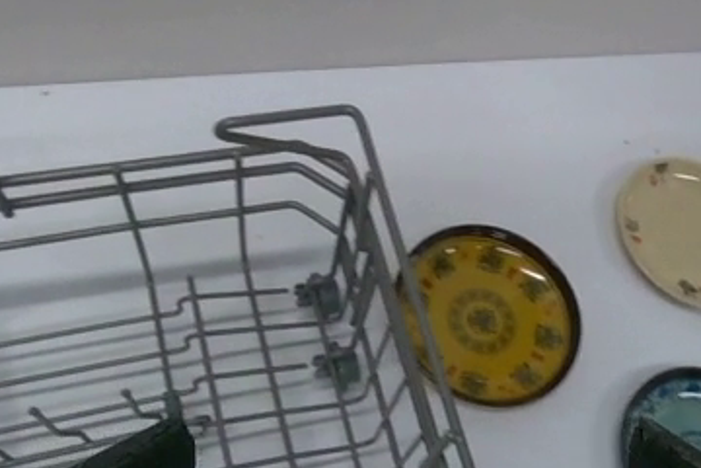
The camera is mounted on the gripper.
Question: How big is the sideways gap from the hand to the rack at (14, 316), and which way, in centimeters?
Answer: 27.4 centimetres to the left

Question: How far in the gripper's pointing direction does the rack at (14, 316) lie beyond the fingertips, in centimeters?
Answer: 24.6 centimetres

